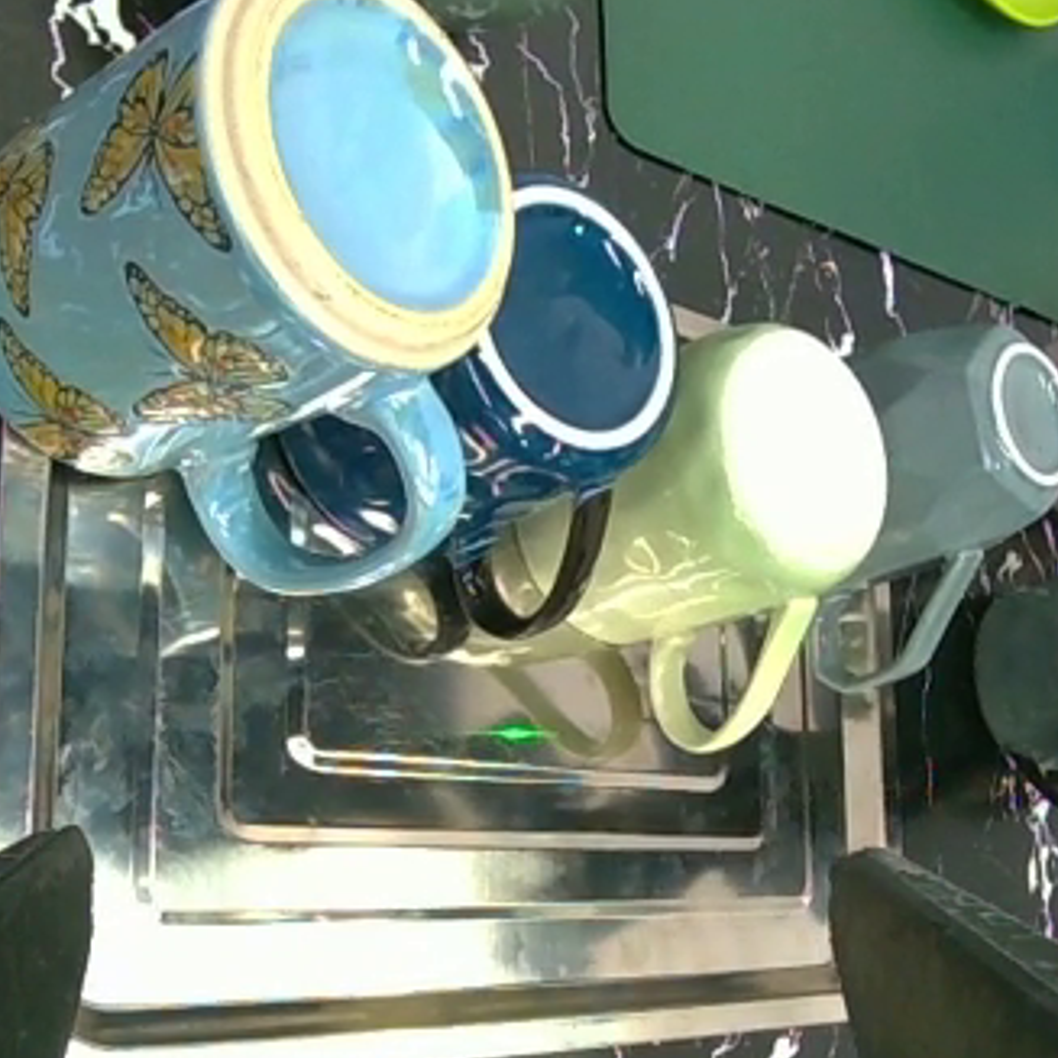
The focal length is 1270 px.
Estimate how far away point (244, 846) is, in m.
0.346
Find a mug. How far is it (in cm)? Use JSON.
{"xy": [253, 231], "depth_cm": 22.9}
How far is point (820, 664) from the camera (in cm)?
47.1
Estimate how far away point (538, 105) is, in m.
0.444
